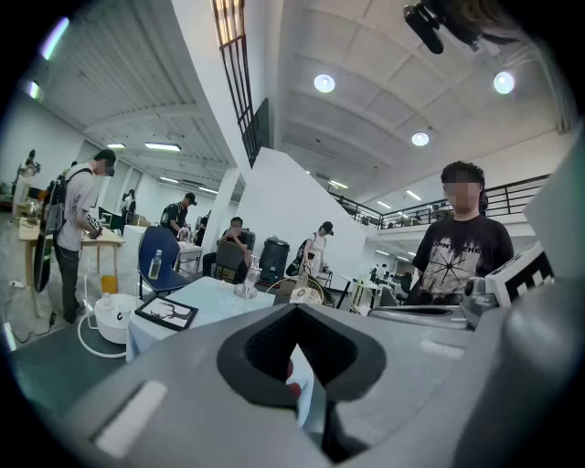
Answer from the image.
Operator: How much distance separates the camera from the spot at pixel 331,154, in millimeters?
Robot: ~5525 mm
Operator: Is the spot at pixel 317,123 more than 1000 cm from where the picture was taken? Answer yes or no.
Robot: no
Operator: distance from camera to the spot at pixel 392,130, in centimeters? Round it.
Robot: ~335 cm
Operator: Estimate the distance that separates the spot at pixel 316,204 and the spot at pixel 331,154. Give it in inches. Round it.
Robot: ~135 in
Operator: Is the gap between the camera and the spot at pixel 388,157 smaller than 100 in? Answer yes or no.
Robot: no
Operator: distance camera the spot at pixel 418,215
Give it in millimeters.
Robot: ~3987 mm
